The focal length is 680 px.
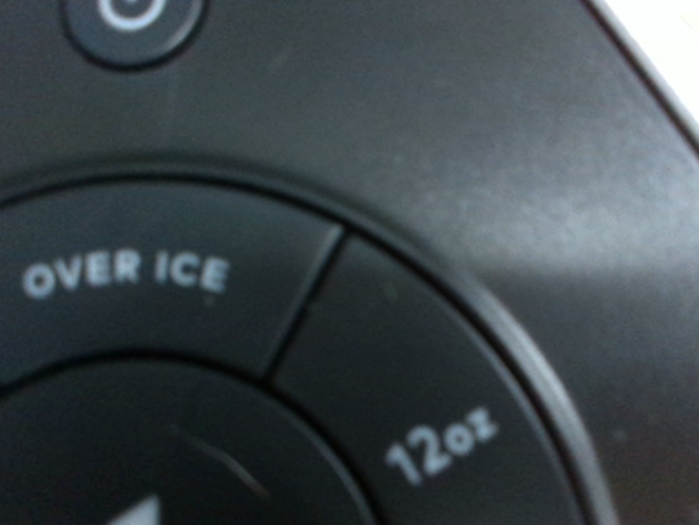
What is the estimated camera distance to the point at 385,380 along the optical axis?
49mm

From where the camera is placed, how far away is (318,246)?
5.2 centimetres

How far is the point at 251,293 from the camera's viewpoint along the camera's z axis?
51 millimetres

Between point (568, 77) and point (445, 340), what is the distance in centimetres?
2.3

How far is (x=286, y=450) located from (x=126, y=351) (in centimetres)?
1.4

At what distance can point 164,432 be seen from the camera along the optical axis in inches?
1.97

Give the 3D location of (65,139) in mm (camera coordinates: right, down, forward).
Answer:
(-23, -10, 56)

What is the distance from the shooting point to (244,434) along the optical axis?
50 mm

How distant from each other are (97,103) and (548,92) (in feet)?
0.118

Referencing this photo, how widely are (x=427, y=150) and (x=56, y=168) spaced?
0.096ft

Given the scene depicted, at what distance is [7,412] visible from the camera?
0.051m

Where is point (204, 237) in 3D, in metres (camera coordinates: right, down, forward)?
(-0.011, -0.002, 0.052)

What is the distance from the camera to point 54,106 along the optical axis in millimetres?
56

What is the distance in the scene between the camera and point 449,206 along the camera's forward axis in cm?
5.2

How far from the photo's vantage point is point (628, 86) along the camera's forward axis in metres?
0.053

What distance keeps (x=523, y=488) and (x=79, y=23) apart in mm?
50

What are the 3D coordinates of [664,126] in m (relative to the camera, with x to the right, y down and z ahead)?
(0.024, -0.010, 0.052)
